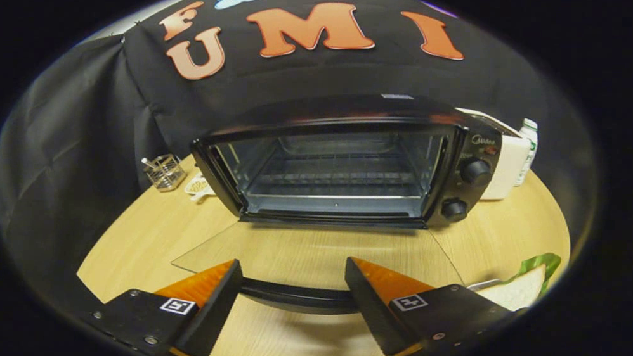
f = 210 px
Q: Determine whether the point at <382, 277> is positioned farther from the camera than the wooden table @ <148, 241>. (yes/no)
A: no
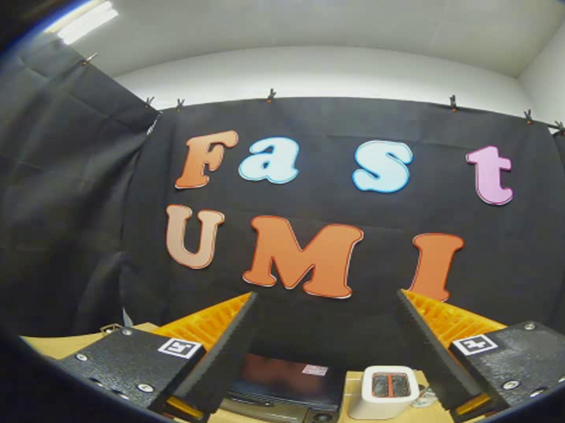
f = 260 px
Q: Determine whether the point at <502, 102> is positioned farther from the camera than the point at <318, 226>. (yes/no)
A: yes
